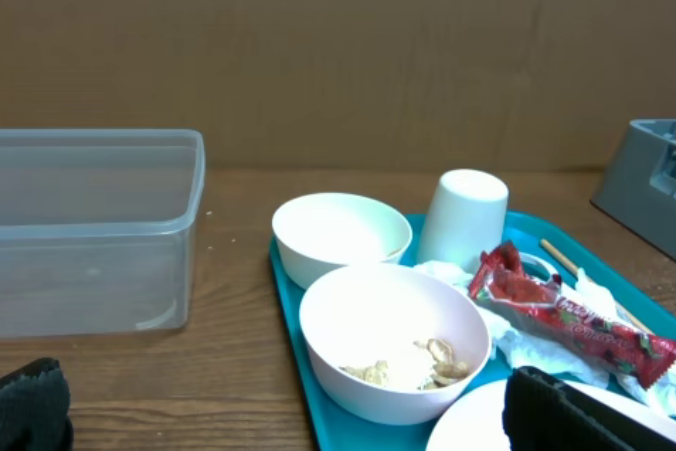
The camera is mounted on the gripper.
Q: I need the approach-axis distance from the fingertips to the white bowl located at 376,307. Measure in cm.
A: 20.8 cm
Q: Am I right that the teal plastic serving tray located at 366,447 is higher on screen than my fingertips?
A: no
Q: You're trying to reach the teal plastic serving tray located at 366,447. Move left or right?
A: right
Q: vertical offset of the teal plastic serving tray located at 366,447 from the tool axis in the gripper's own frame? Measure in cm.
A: 16.0 cm down
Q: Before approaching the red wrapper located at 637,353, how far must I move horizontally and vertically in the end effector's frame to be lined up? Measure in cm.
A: 21.5 cm to the right, then 12.4 cm down
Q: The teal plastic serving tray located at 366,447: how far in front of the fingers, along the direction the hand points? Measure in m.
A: 0.109 m
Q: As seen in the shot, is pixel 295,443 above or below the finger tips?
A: below
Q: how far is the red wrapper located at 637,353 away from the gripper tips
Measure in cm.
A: 28.8 cm
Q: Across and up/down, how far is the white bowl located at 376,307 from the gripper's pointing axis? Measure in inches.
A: 2.6 in to the right, then 5.3 in down
